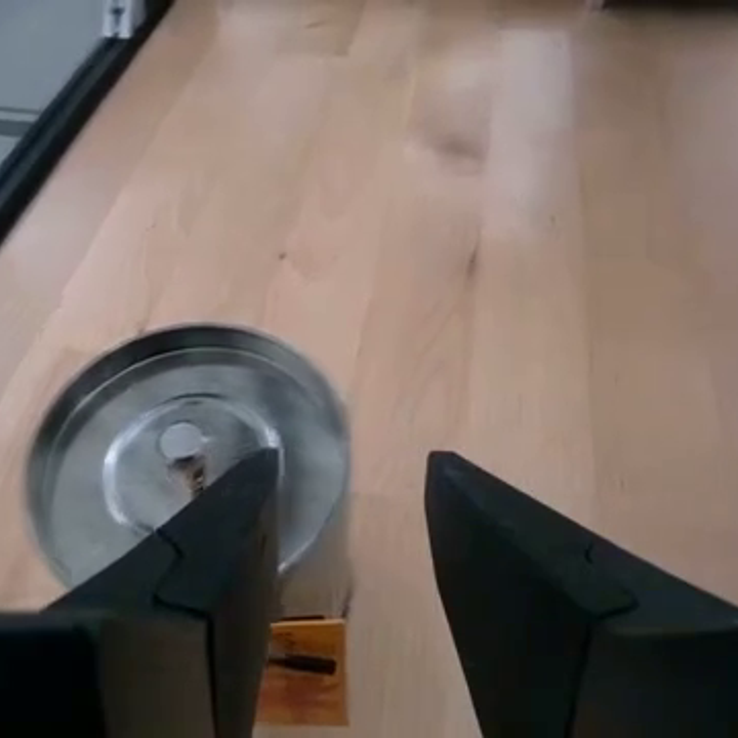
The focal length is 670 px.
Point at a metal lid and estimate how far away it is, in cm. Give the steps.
Location: (203, 392)
Opposite edges: (30, 462), (347, 441)
Apparent span = √((347 − 30)² + (462 − 441)²) = 318 px
Physical span ≈ 7.4 cm
Distance = focal length × physical span / apparent span = 670 × 7.4 / 318 = 15.6 cm
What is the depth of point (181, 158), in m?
0.367
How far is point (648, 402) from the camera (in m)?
0.256
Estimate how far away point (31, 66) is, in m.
2.005
